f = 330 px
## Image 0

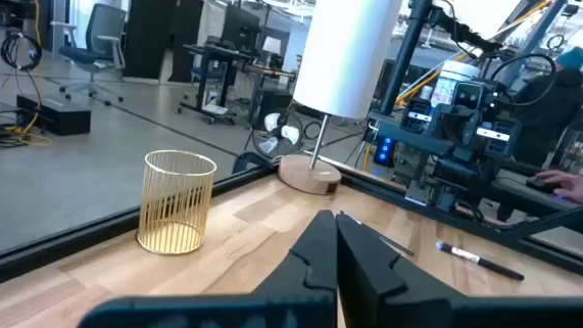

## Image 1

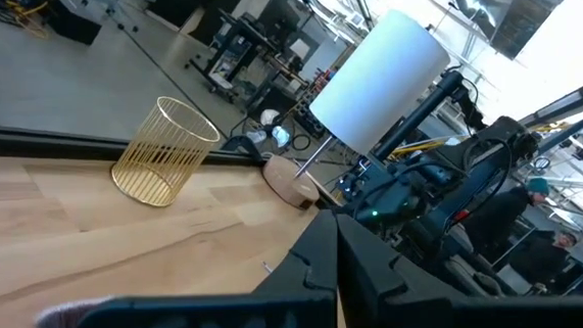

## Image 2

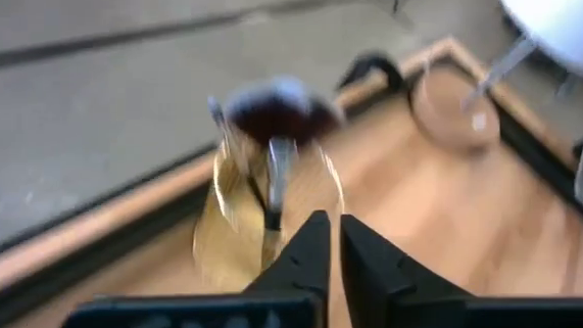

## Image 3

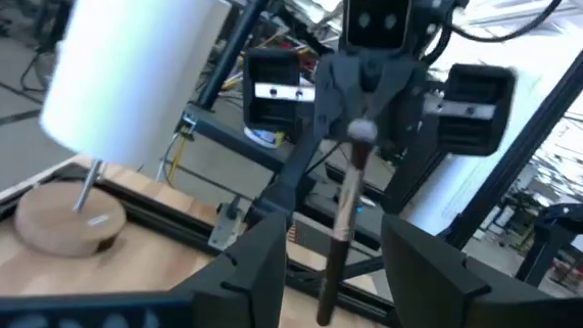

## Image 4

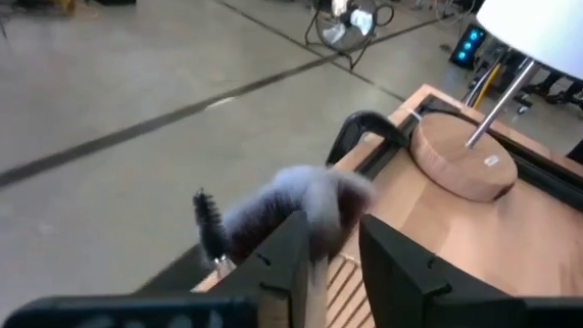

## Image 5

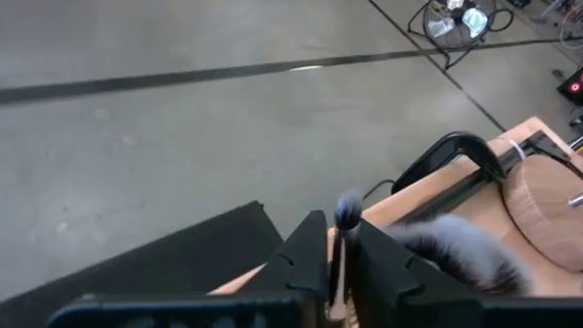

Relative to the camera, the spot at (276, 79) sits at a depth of 176.3 cm.
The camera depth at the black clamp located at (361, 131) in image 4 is 40.9 cm.
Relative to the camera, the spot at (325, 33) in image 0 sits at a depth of 58.5 cm.
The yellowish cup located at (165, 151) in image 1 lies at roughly 36.6 cm from the camera.
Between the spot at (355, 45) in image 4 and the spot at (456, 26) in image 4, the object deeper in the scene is the spot at (456, 26) in image 4.
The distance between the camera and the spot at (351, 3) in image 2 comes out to 239.7 cm.
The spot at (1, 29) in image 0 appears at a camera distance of 260.0 cm.
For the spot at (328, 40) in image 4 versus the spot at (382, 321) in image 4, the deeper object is the spot at (328, 40) in image 4.
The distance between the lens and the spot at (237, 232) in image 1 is 36.9 cm.
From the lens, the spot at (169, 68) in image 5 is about 154.7 cm away.
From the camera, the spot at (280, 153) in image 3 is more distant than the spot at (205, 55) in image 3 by 49.1 cm.
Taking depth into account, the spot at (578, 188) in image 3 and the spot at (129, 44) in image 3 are 553.4 cm apart.
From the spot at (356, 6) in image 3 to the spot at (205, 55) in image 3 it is 26.7 cm.
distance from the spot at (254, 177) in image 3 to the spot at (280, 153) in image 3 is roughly 237.2 cm
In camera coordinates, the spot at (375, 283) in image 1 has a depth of 6.3 cm.
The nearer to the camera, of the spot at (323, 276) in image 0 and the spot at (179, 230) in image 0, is the spot at (323, 276) in image 0.
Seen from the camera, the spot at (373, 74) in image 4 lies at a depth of 282.5 cm.
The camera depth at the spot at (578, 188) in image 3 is 416.8 cm.
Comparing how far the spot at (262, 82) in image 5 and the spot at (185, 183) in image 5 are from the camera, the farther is the spot at (262, 82) in image 5.
